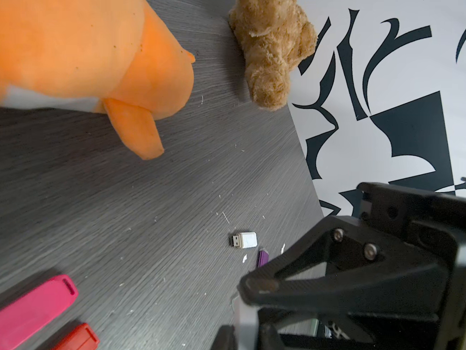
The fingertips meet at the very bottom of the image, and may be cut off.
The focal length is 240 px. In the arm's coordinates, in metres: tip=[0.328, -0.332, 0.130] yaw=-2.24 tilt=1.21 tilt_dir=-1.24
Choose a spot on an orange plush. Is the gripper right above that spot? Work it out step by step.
Orange plush: pixel (81, 55)
Spot straight below the gripper: (101, 334)
Error right in the picture ~ -0.074 m
Error up in the picture ~ 0.103 m
Picture right, in the arm's axes = (cos(yaw), sin(yaw)) = (cos(-2.24), sin(-2.24)) = (-0.620, -0.784)
Picture up, in the arm's axes = (-sin(yaw), cos(yaw)) = (0.784, -0.620)
Move = error right * picture right + error up * picture up = -0.074 * (-0.620, -0.784) + 0.103 * (0.784, -0.620) = (0.127, -0.006) m
New position = tip + move = (0.328, -0.332) + (0.127, -0.006) = (0.455, -0.338) m
Length of the move = sqrt(0.127**2 + (-0.006)**2) = 0.127 m
Lined up (within 0.02 m)? 0.127 >= 0.02, so no
